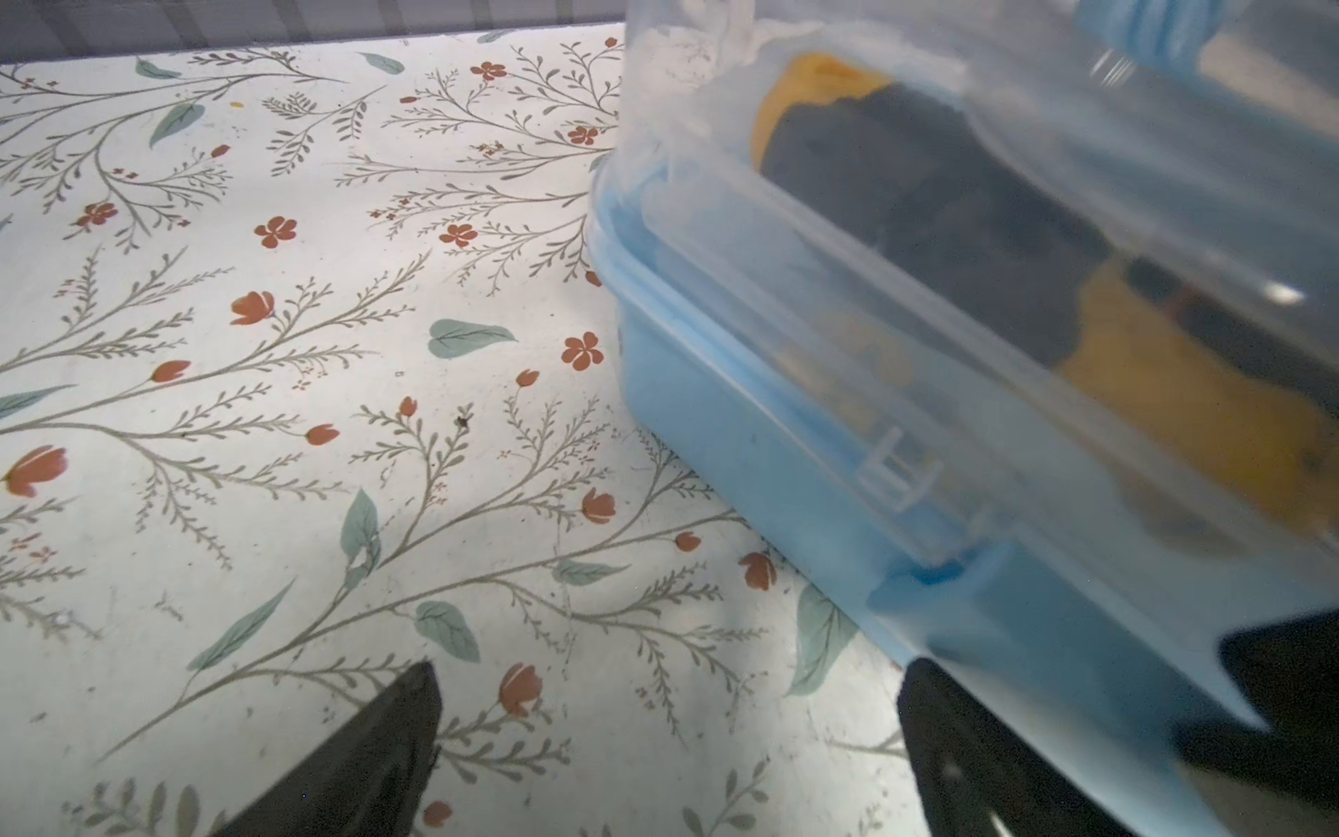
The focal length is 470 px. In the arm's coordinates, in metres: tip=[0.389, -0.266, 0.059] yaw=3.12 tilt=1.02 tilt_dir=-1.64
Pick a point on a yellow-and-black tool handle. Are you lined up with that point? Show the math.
Yellow-and-black tool handle: at (942, 203)
Spot straight below the gripper: (652, 702)
Gap right in the image ≈ 0.039 m
Gap up in the image ≈ 0.060 m
Image right, in the arm's axes = (cos(yaw), sin(yaw)) = (cos(3.12), sin(3.12)) = (-1.000, 0.022)
Image up, in the arm's axes = (-sin(yaw), cos(yaw)) = (-0.022, -1.000)
Move = gap right × image right + gap up × image up = 0.039 × (-1.000, 0.022) + 0.060 × (-0.022, -1.000) = (-0.040, -0.059) m
New position = tip + move = (0.389, -0.266) + (-0.040, -0.059) = (0.349, -0.325) m
Length of the move = √((-0.040)² + (-0.059)²) = 0.071 m
Lined up (within 0.02 m)? 0.071 ≥ 0.02, so no
